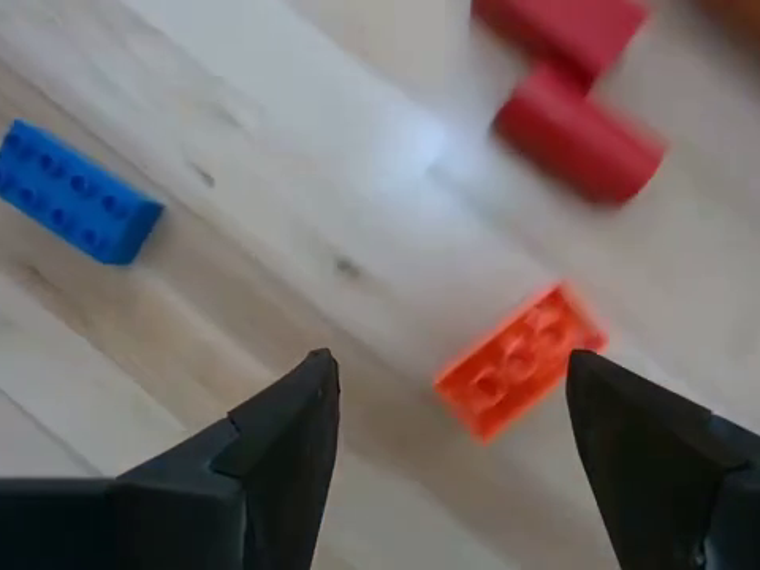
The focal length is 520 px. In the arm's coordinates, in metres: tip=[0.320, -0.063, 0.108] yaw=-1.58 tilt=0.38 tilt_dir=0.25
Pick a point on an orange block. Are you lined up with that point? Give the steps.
Orange block: at (509, 372)
Going straight down, the gripper lands at: (453, 335)
Error right in the image ~ 0.021 m
Error up in the image ~ -0.012 m
Image right, in the arm's axes = (cos(yaw), sin(yaw)) = (cos(-1.58), sin(-1.58)) = (-0.009, -1.000)
Image up, in the arm's axes = (-sin(yaw), cos(yaw)) = (1.000, -0.009)
Move = error right * image right + error up * image up = 0.021 * (-0.009, -1.000) + (-0.012) * (1.000, -0.009) = (-0.012, -0.021) m
Target = tip + move = (0.320, -0.063) + (-0.012, -0.021) = (0.308, -0.084) m
Length of the move = sqrt((-0.012)**2 + (-0.021)**2) = 0.024 m
Lined up (within 0.02 m)? 0.024 >= 0.02, so no
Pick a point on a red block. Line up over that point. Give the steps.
Red block: at (581, 143)
Going straight down, the gripper lands at: (453, 335)
Error right in the image ~ 0.047 m
Error up in the image ~ 0.074 m
Image right, in the arm's axes = (cos(yaw), sin(yaw)) = (cos(-1.58), sin(-1.58)) = (-0.009, -1.000)
Image up, in the arm's axes = (-sin(yaw), cos(yaw)) = (1.000, -0.009)
Move = error right * image right + error up * image up = 0.047 * (-0.009, -1.000) + 0.074 * (1.000, -0.009) = (0.074, -0.048) m
Target = tip + move = (0.320, -0.063) + (0.074, -0.048) = (0.394, -0.111) m
Length of the move = sqrt(0.074**2 + (-0.048)**2) = 0.088 m
Lined up before the move (within 0.02 m)? 0.088 >= 0.02, so no
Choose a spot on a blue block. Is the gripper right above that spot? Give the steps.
Blue block: at (43, 176)
Going straight down, the gripper lands at: (453, 335)
Error right in the image ~ -0.170 m
Error up in the image ~ 0.066 m
Image right, in the arm's axes = (cos(yaw), sin(yaw)) = (cos(-1.58), sin(-1.58)) = (-0.009, -1.000)
Image up, in the arm's axes = (-sin(yaw), cos(yaw)) = (1.000, -0.009)
Move = error right * image right + error up * image up = -0.170 * (-0.009, -1.000) + 0.066 * (1.000, -0.009) = (0.068, 0.169) m
Target = tip + move = (0.320, -0.063) + (0.068, 0.169) = (0.388, 0.106) m
Length of the move = sqrt(0.068**2 + 0.169**2) = 0.182 m
Lined up (within 0.02 m)? 0.182 >= 0.02, so no
